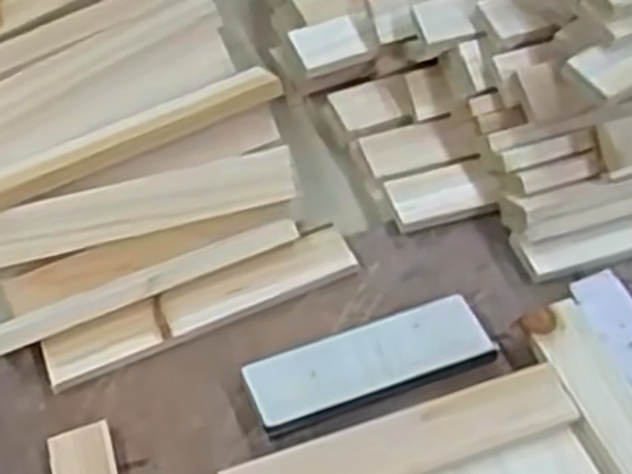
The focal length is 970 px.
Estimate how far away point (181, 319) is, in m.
0.466
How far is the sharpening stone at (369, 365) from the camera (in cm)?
44.9
